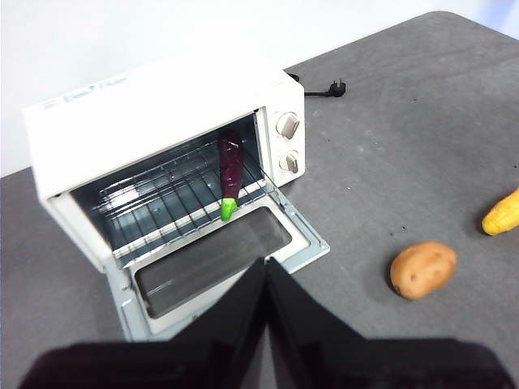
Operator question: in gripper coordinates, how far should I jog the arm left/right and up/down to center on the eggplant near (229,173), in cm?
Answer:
The alignment correction needed for the eggplant near (229,173) in the gripper's frame is 5.3 cm to the left and 8.7 cm down.
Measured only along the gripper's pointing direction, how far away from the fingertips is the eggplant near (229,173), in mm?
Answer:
402 mm along the approach axis.
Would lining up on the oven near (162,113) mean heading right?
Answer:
no
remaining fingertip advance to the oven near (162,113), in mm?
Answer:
386 mm forward.
